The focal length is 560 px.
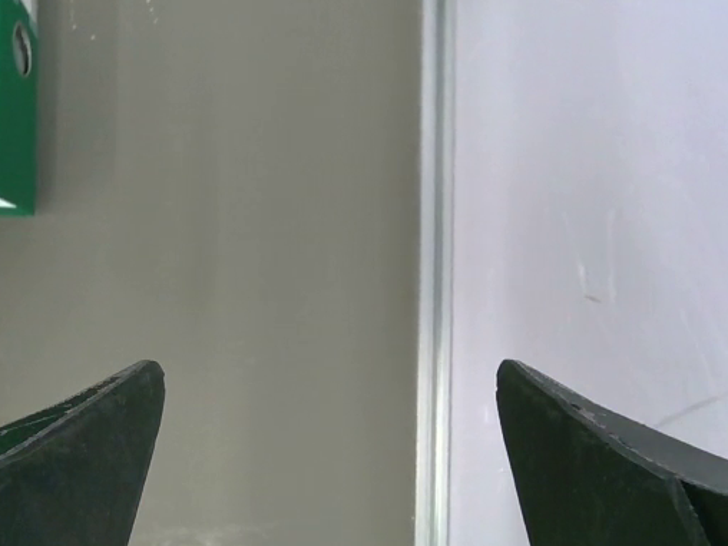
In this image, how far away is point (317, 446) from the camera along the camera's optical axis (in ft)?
1.338

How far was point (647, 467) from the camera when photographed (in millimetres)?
80

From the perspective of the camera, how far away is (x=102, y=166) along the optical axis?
1.177 ft

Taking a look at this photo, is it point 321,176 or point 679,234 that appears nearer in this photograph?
point 679,234

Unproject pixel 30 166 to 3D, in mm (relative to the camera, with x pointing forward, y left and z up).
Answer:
(333, 202, 64)

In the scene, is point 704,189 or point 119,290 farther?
point 119,290

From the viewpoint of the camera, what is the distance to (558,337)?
0.383 metres

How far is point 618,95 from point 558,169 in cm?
6.1

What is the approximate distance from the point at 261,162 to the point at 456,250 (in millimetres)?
179

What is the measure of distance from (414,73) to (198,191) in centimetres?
19.7

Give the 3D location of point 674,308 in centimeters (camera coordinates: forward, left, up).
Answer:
(30.9, -16.8, -2.0)

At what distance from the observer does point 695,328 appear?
29.8 centimetres

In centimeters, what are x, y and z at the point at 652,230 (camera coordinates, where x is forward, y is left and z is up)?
(32.3, -16.3, 2.4)

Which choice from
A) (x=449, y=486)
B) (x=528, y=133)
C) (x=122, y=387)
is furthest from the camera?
(x=449, y=486)

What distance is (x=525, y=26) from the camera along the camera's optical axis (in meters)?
0.419

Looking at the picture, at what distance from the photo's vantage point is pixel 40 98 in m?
0.346

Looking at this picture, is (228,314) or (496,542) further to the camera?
(496,542)

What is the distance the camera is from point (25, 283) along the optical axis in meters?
0.338

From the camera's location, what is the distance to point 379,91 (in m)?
0.440

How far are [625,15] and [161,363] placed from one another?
0.362m

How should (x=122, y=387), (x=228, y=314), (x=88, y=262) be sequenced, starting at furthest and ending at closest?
(x=228, y=314) > (x=88, y=262) > (x=122, y=387)

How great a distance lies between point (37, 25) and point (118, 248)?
148 millimetres

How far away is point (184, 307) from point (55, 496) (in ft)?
0.971
